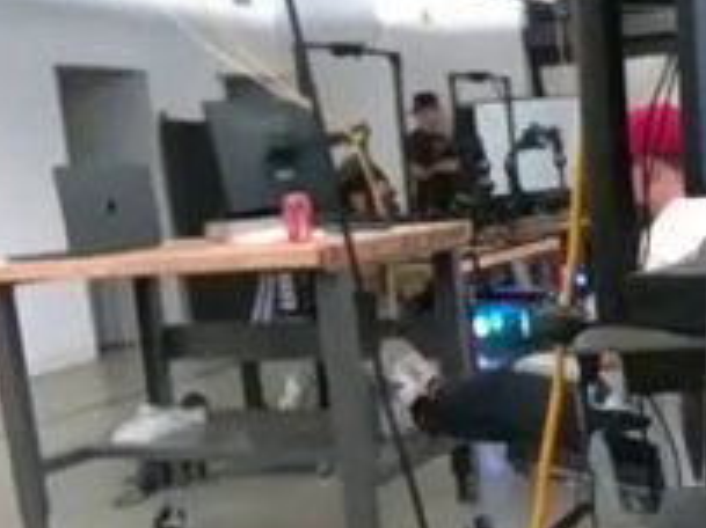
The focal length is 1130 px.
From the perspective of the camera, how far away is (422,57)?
5.788m

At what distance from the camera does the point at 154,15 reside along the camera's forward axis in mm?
6219

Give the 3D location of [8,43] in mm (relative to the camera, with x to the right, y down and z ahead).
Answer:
(-1592, -1050, 6082)

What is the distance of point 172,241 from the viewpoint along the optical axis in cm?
333.0

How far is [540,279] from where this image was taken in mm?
3635

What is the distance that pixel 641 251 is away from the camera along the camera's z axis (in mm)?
1124

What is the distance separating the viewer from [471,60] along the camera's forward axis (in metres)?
5.763

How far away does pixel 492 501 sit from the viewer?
3.382 metres

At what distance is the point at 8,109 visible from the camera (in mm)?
6097

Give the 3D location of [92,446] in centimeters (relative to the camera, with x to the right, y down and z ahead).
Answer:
(-73.4, 54.3, 354.9)

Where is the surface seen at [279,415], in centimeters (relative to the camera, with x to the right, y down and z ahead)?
(-20.0, 45.5, 349.1)

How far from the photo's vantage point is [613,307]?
1.090 meters
